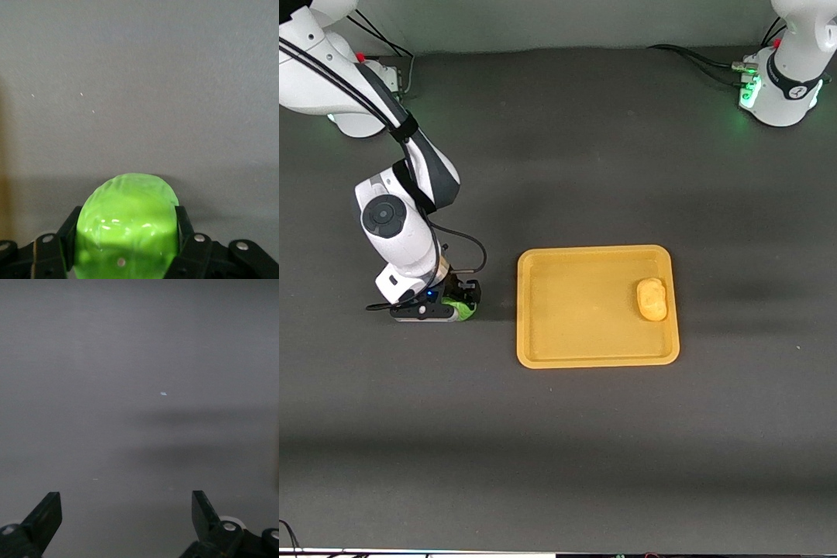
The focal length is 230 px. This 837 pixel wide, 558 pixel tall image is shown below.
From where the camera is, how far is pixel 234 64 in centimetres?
17.7

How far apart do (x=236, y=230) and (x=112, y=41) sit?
7.29 inches

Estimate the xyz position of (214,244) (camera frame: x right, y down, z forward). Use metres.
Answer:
(0.037, 0.052, 0.111)

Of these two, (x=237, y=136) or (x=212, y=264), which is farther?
(x=237, y=136)

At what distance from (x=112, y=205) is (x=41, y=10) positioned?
17.3 centimetres

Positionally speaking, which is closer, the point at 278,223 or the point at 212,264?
the point at 212,264

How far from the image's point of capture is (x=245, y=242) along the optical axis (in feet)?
0.356

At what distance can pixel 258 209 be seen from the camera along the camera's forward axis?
0.589ft

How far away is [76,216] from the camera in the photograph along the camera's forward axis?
0.469 ft

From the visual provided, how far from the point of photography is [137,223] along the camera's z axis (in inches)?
4.65

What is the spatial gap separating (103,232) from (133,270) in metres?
0.025

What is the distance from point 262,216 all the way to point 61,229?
15.3cm

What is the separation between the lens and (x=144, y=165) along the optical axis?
0.186 metres

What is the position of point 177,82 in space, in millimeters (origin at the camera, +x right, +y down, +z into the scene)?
(31, -46, 182)

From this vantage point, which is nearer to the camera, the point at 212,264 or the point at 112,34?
the point at 212,264

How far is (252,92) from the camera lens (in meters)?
0.177

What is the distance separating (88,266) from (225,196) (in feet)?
0.387

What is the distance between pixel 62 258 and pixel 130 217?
1.49 inches

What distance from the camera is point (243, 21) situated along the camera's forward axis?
0.577 feet

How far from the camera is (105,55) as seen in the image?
0.186 m

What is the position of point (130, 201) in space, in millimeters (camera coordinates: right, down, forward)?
(-5, 35, 127)
